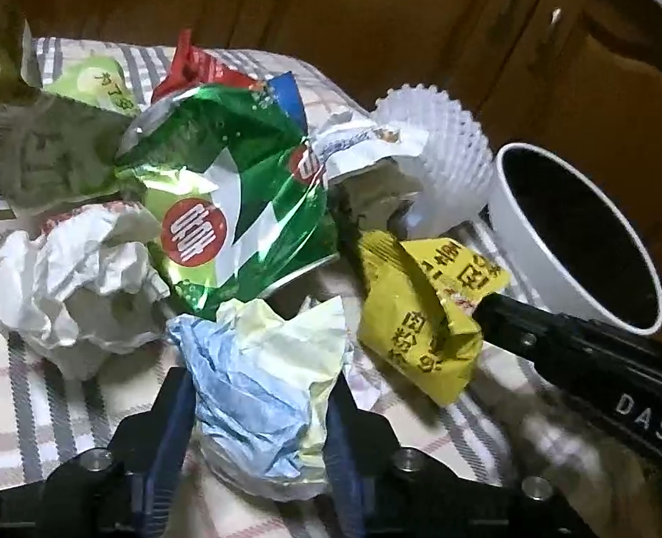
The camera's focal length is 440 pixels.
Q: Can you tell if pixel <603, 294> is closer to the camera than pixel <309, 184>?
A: no
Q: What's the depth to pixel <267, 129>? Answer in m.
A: 0.150
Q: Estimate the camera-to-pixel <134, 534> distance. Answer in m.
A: 0.059
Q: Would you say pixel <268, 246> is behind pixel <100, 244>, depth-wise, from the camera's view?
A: yes
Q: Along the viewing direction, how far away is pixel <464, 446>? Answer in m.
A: 0.170
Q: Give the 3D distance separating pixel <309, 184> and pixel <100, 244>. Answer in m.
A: 0.073
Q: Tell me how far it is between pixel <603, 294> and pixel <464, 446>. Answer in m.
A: 0.311
